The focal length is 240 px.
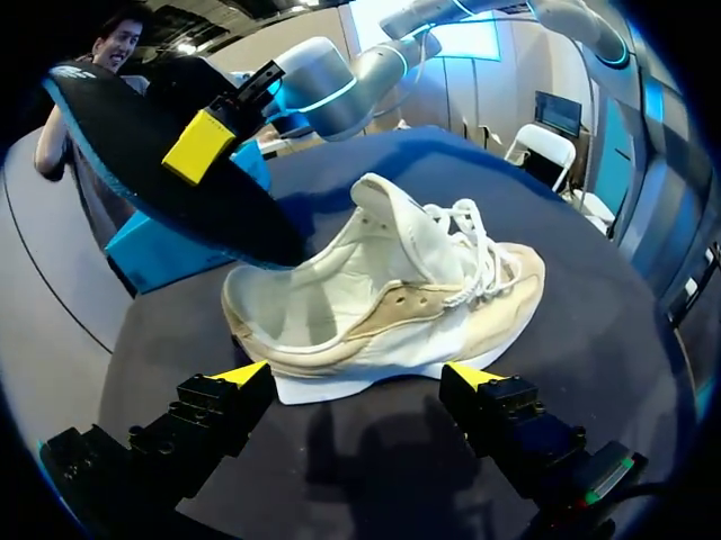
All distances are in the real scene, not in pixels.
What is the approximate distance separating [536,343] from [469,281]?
0.443ft

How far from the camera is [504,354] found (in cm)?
18.5

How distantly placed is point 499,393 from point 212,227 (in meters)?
0.127

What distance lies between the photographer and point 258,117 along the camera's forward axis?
0.474ft

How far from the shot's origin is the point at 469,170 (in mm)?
465

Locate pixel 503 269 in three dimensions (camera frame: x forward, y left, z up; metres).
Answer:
(0.163, -0.114, 0.005)

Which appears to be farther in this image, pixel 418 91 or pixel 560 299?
pixel 418 91

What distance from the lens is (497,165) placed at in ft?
1.552

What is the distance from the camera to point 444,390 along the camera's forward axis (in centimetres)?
11.0

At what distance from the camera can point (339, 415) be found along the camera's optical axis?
0.178 meters

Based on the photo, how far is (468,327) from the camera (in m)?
0.156

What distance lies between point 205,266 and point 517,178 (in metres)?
0.663

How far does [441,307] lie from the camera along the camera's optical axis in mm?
129

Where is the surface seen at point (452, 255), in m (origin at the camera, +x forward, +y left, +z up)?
(0.129, -0.054, 0.011)

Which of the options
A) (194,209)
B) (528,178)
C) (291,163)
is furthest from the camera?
(291,163)

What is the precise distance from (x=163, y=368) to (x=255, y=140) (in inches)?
22.19

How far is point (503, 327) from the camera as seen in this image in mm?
158

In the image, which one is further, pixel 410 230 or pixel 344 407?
pixel 344 407

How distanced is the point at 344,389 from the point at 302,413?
48 mm

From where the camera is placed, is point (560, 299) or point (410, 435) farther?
point (560, 299)

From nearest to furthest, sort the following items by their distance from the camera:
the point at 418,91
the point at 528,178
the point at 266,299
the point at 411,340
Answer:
the point at 411,340
the point at 266,299
the point at 528,178
the point at 418,91

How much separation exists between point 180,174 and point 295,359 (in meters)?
0.121

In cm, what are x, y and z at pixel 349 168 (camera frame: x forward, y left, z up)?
(56.1, 2.1, 27.2)
